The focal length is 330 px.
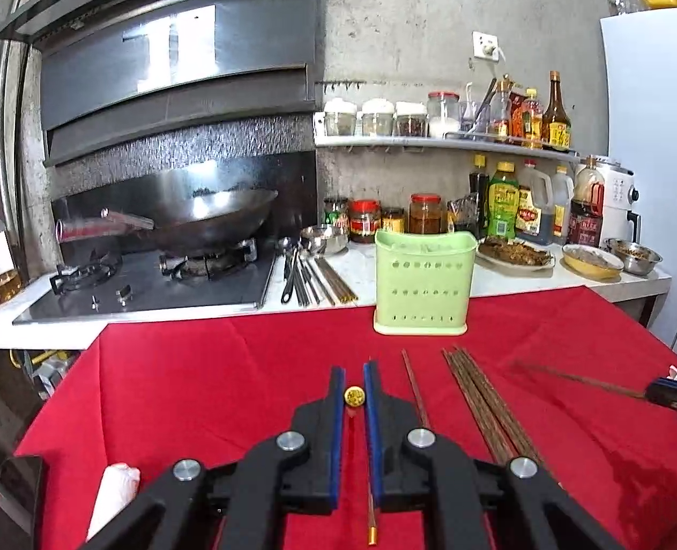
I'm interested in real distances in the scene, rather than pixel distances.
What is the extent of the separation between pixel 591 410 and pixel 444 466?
1.214 feet

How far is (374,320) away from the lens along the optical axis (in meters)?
0.51

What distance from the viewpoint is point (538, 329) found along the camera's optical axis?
1.491ft

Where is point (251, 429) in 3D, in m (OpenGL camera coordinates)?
(-0.092, -0.160, -0.311)

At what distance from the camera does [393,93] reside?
2.704 feet

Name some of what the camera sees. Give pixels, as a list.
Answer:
- gold-capped chopstick (354, 396)

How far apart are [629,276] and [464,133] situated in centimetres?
60.4

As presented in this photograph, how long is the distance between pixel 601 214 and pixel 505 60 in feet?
1.83

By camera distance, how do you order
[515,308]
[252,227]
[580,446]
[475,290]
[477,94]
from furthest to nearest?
1. [477,94]
2. [252,227]
3. [475,290]
4. [515,308]
5. [580,446]

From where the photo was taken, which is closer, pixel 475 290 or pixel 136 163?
pixel 475 290

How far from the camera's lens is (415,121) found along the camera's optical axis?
2.519ft

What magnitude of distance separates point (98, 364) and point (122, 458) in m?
0.22

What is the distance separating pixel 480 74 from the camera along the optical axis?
0.81 metres

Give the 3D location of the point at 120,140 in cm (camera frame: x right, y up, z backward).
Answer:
(-63.4, 40.1, -75.3)

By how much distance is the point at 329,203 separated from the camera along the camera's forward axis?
2.903ft

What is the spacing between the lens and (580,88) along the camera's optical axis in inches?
31.79

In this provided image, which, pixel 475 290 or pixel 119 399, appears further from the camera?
pixel 475 290

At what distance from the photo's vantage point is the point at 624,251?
70.3 centimetres
